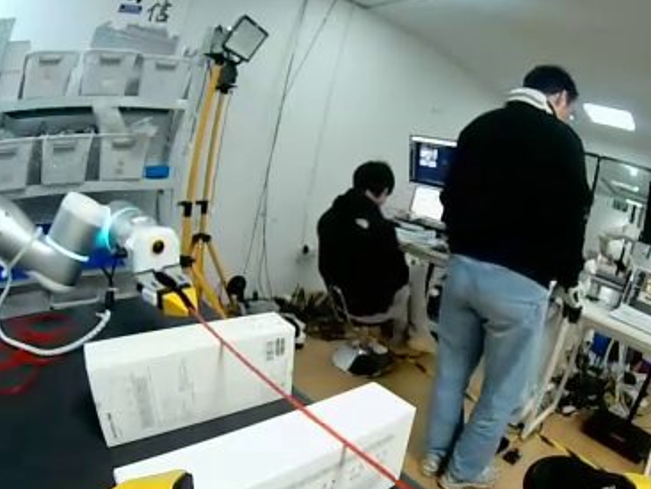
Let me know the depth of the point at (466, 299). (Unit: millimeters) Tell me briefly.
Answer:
Measured from the camera, the point at (466, 299) is 1159 millimeters away.
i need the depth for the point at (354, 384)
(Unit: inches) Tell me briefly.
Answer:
In this image, the depth of the point at (354, 384) is roughly 77.7 inches.
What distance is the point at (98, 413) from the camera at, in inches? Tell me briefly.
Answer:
From the lens, the point at (98, 413) is about 13.4 inches away.
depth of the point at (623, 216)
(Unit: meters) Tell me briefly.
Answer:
From where the picture was taken, the point at (623, 216) is about 4.426 meters away.
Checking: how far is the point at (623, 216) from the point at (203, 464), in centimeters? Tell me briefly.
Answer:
The distance separating the point at (623, 216) and the point at (203, 464) is roughly 624.0 centimeters.
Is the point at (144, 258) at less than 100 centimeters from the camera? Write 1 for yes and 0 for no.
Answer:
1
